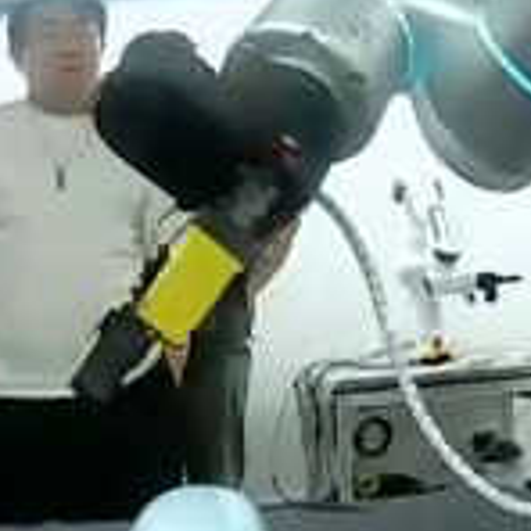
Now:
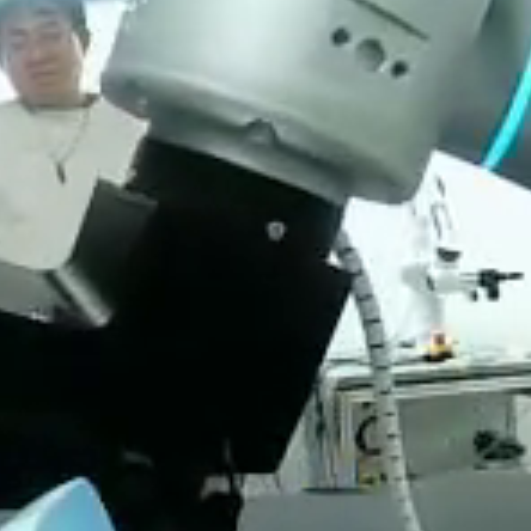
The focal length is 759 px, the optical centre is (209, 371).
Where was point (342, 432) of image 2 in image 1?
[340, 435]
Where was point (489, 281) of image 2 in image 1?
[487, 283]
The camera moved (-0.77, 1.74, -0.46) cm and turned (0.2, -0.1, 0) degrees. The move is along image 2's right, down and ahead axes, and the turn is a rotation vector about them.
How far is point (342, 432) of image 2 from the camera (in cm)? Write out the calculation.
Match in image 1: (340, 435)
Lens distortion: small
With the camera's turn undone = (340, 435) rotated by (-0.2, 0.1, 0) degrees = (341, 438)
Parallax in y = 438 - 432 = 6 px, too small to triangulate
Estimated depth ≈ 245.0 cm
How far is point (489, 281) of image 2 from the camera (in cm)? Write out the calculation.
Match in image 1: (487, 283)
Lens distortion: too large to triangulate
Estimated depth ≈ 251.5 cm
